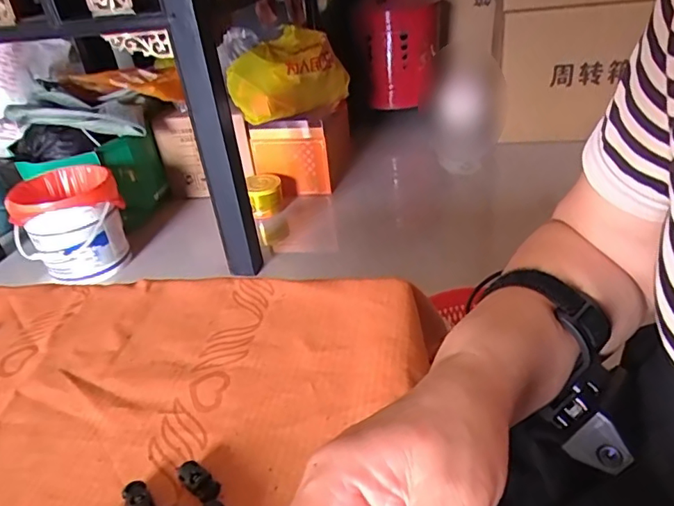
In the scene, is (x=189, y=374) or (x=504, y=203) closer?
(x=189, y=374)

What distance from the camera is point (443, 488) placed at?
17.1 cm

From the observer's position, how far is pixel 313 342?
406 millimetres

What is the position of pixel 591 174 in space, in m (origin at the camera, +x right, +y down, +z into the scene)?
(0.148, -0.045, 0.303)

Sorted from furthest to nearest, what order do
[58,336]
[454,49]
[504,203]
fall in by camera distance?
1. [454,49]
2. [504,203]
3. [58,336]

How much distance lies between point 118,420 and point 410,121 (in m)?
2.120

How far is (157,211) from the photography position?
1.784 m

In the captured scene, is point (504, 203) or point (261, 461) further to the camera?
point (504, 203)

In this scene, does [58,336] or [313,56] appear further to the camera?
[313,56]

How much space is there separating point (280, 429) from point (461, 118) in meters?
2.197

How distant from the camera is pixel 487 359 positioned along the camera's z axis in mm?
221

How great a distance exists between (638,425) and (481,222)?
1854mm

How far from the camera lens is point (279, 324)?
43.1 cm

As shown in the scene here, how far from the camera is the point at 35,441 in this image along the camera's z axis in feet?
1.147

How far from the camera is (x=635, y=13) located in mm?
1818

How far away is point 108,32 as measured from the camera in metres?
1.099

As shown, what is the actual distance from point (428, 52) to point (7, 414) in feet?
7.084

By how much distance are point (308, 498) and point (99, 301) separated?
36.7 cm

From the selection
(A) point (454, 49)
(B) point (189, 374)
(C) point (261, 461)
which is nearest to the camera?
(C) point (261, 461)

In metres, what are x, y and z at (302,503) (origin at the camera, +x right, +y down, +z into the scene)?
(-0.012, 0.084, 0.175)

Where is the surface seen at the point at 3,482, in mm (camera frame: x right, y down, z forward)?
(-208, 143, 324)

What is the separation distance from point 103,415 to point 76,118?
140.8 cm

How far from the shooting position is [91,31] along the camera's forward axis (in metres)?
1.070
